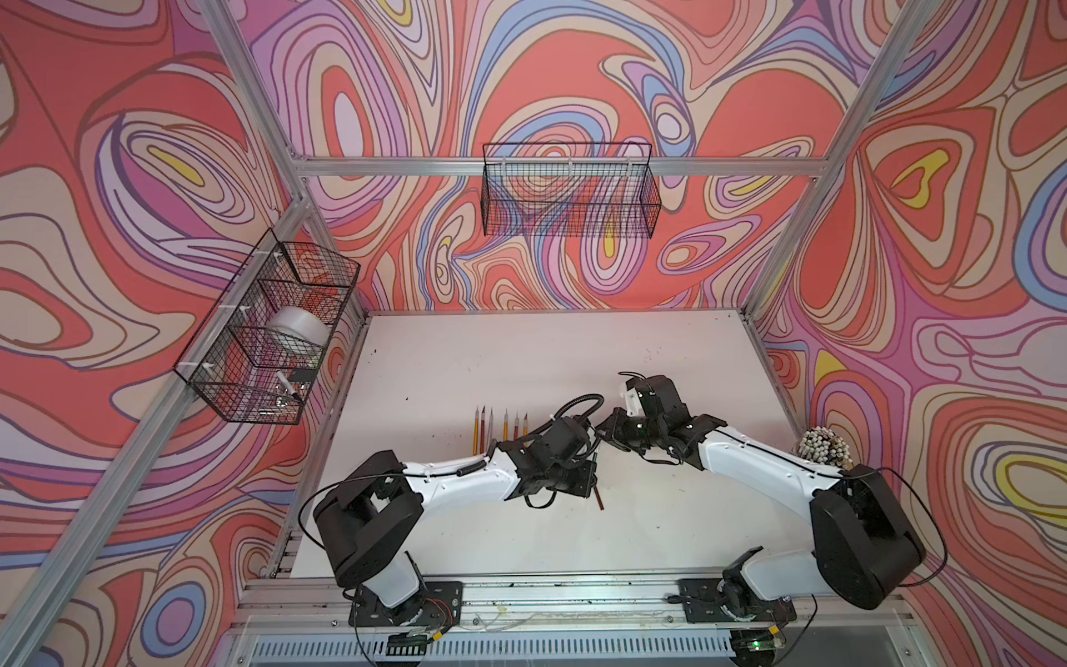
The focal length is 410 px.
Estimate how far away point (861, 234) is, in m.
0.837
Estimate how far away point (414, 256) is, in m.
1.120
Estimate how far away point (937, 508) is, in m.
0.679
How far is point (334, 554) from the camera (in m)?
0.440
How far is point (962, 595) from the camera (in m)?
0.647
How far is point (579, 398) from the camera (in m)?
0.670
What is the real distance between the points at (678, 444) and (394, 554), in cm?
43.2
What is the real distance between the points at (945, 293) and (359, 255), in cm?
124.3
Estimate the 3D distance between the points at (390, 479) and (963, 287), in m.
0.891
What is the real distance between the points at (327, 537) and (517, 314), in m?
0.881
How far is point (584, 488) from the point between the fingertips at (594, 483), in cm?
10.7
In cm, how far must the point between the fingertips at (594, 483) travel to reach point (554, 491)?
12.9
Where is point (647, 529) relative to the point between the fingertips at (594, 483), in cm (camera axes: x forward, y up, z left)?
1.0, -10.0, -11.2
